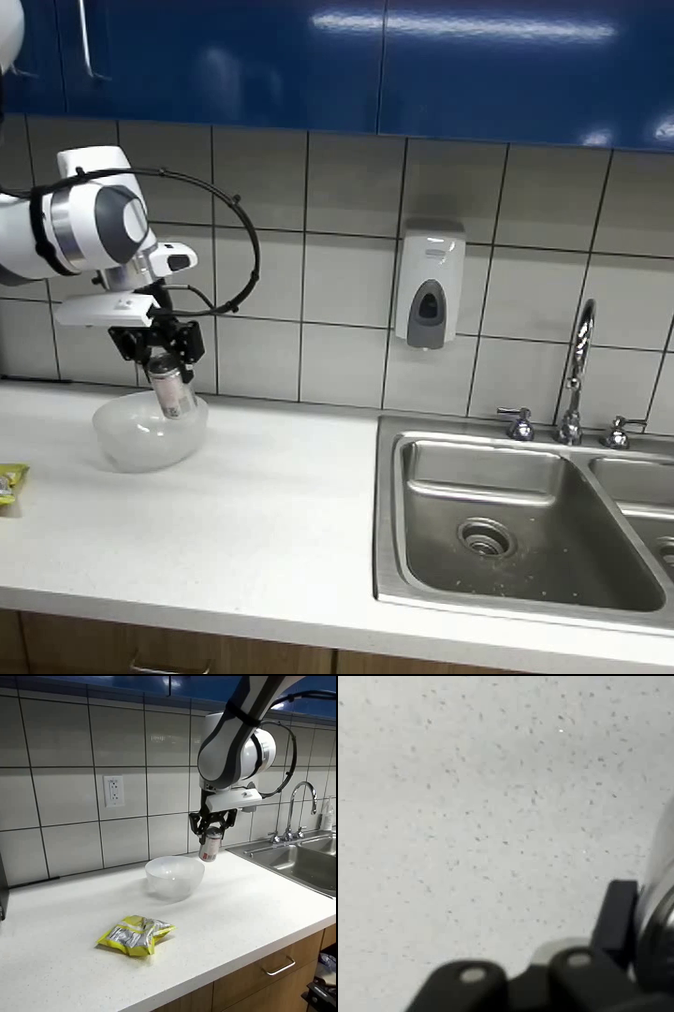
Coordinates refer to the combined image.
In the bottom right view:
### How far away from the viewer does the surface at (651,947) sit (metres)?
0.130

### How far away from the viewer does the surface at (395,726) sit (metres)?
0.386

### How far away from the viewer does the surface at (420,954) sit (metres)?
0.490

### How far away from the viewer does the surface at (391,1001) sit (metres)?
0.531

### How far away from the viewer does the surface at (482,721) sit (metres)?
0.368

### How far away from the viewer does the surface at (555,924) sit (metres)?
0.439

